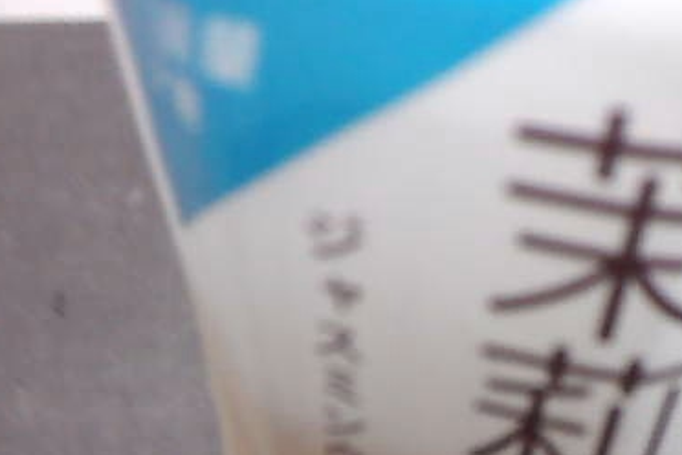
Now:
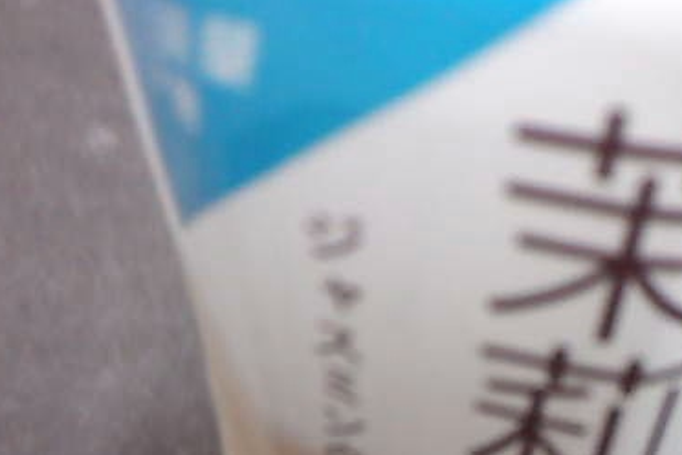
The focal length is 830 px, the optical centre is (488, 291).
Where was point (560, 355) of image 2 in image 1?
moved
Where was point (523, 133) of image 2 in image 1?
moved
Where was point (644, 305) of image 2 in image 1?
moved
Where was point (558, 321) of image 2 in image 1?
moved
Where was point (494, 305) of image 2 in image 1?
moved
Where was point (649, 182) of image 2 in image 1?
moved
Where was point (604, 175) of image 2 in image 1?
moved
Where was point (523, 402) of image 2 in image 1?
moved
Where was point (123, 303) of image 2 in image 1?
hidden
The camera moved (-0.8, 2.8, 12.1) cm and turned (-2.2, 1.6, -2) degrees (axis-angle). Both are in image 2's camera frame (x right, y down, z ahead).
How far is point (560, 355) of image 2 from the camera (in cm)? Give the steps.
Same point in image 1: it moved, so can't triangulate
Depth by eye ≈ 5.3 cm
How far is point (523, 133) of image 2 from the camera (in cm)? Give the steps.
Same point in image 1: it moved, so can't triangulate
Depth by eye ≈ 4.5 cm
